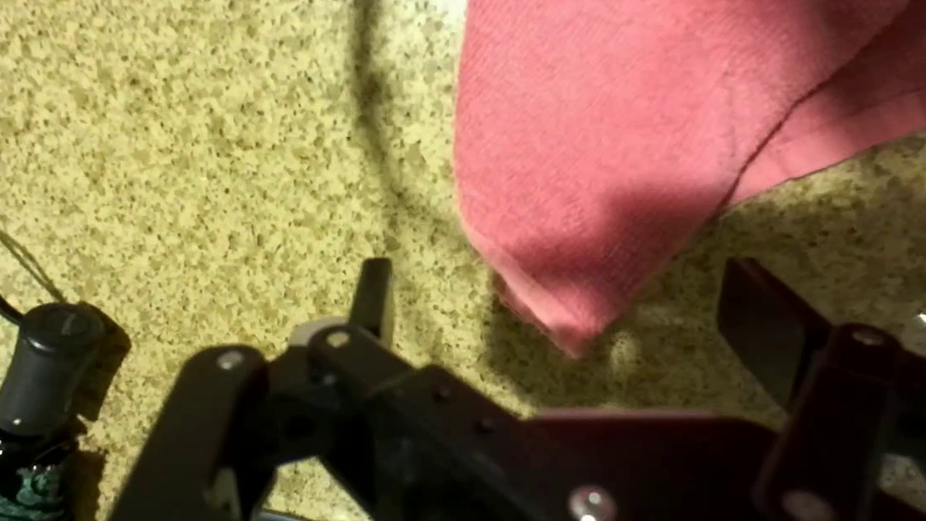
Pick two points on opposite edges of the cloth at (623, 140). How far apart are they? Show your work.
Real size ≈ 14.5 cm
Edge pixels: (455, 140), (887, 140)
Apparent size = 887 − 455 = 432 px
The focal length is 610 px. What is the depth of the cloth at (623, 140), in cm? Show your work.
Distance from the camera = focal length × real size ÷ apparent size = 610 × 14.5 ÷ 432 = 20.5 cm
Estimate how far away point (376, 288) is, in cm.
13.7
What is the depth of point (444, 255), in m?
0.25
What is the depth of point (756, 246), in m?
0.22
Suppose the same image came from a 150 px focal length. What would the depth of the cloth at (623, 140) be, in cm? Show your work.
Distance from the camera = focal length × real size ÷ apparent size = 150 × 14.5 ÷ 432 = 5.0 cm
